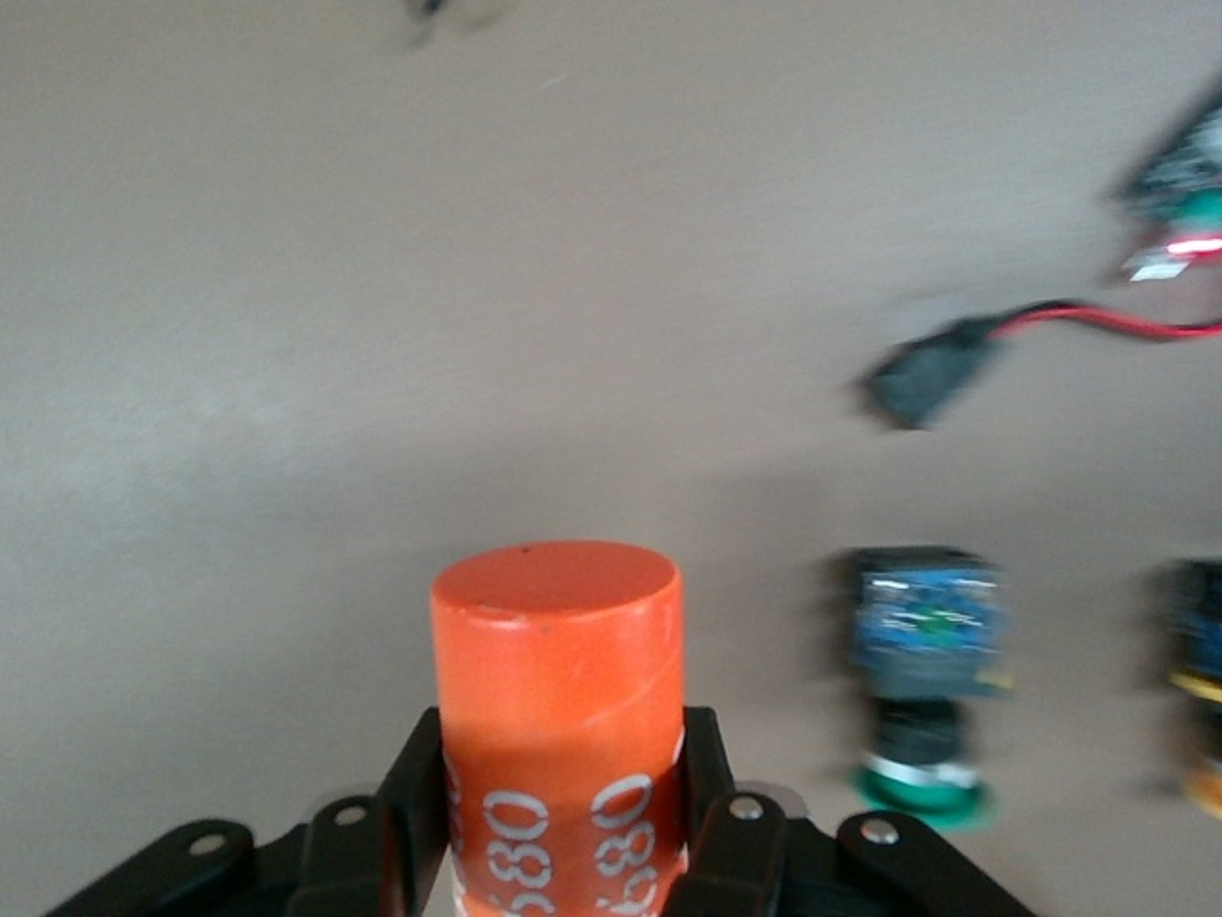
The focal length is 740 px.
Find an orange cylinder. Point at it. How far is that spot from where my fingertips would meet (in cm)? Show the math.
Where the fingertips would meet: pixel (570, 746), depth ≈ 16.4 cm
Orange cylinder: pixel (558, 635), depth ≈ 12.4 cm
Forward = object depth - fingertip depth = 12.4 - 16.4 = -4.0 cm
Right of the fingertips ≈ 0.1 cm
Down from the fingertips ≈ -3.4 cm
Total distance = √(forward² + right² + down²) = √((-4.0)² + 0.1² + (-3.4)²) = 5.3 cm
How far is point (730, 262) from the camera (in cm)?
22.3
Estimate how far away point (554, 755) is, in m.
0.126
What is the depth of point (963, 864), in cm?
10.0
